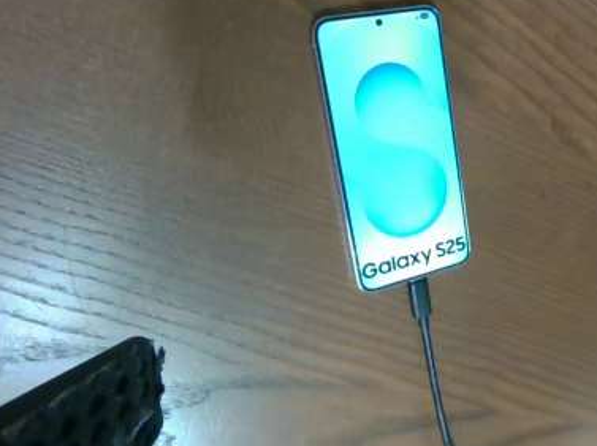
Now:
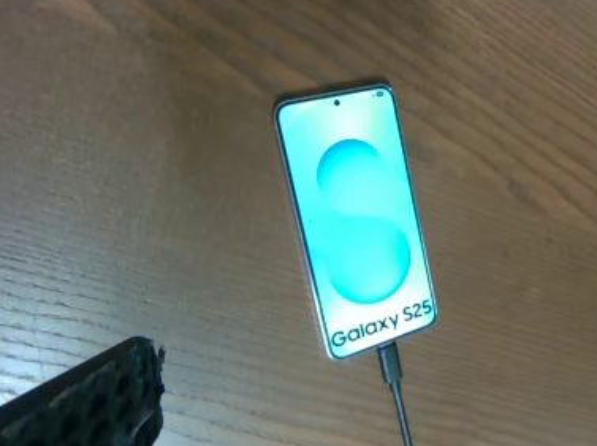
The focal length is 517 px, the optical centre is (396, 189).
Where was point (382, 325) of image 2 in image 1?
[414, 259]
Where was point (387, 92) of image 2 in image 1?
[432, 14]
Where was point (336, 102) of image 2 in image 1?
[378, 21]
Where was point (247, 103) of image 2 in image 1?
[284, 17]
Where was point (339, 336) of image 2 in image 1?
[370, 267]
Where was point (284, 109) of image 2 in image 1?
[323, 26]
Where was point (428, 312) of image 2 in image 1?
[461, 249]
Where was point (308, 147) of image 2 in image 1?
[346, 68]
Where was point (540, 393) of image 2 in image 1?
[567, 338]
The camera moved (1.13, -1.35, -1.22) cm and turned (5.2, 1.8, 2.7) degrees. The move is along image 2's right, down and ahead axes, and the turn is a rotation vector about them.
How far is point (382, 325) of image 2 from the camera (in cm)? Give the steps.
In image 1: (414, 259)
Lens distortion: small
Without the rotation = (414, 259) rotated by (-5.2, -1.8, -2.7) degrees = (402, 307)
Disparity in x = 402 - 382 = 20 px
Pixels from centre = 402 - 396 = 6 px
Depth = (focal length * move right - pixels from centre * move ahead) / disparity = (517 * 1.13 - 6 * (-1.22)) / 20 = (584.21 - (-7.32)) / 20 = 591.53 / 20 = 29.6 cm
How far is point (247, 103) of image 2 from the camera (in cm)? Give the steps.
In image 1: (284, 17)
Lens distortion: small
Without the rotation = (284, 17) rotated by (-5.2, -1.8, -2.7) degrees = (263, 72)
Disparity in y = 72 - 103 = -31 px
Pixels from centre = 72 - 189 = -117 px
Depth = (focal length * move down - pixels from centre * move ahead) / disparity = (517 * (-1.35) - (-117) * (-1.22)) / (-31) = (-697.95 - 142.74) / (-31) = -840.69 / (-31) = 27.1 cm
